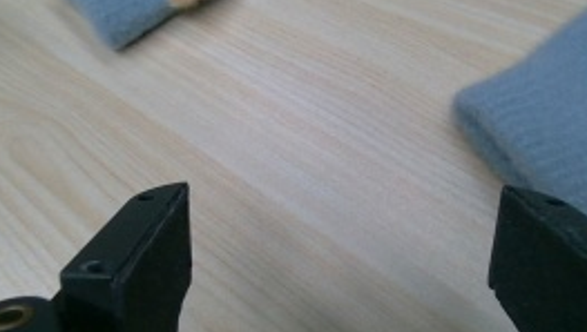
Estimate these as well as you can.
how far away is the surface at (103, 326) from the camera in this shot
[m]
0.064 meters.

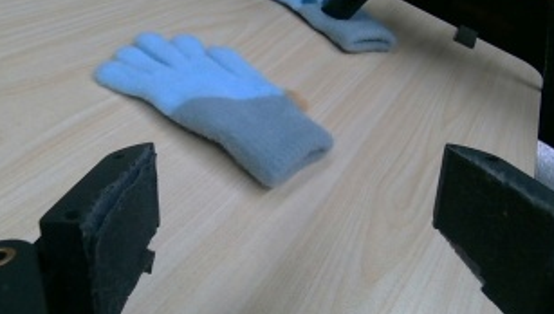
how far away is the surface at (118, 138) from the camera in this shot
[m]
0.188 meters.

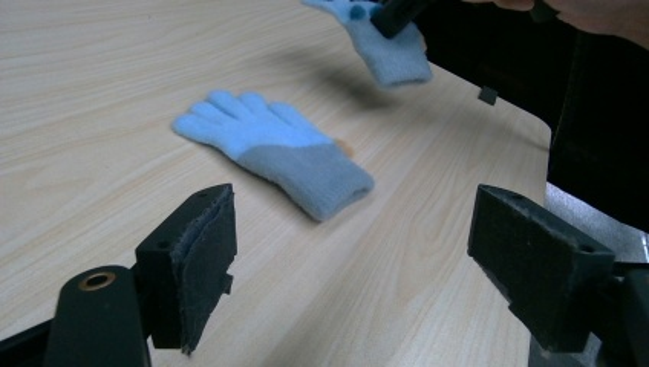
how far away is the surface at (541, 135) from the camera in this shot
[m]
0.370 meters.

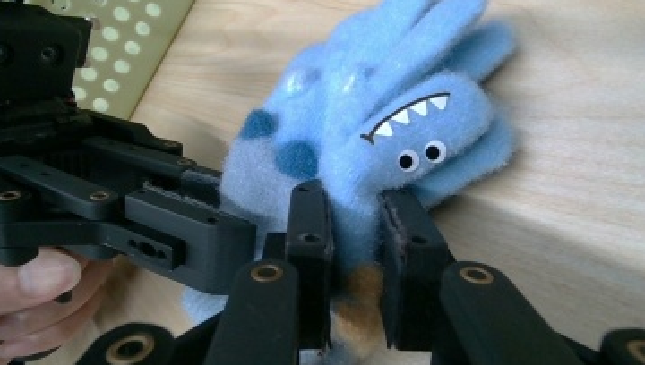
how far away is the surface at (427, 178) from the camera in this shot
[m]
0.090 meters.

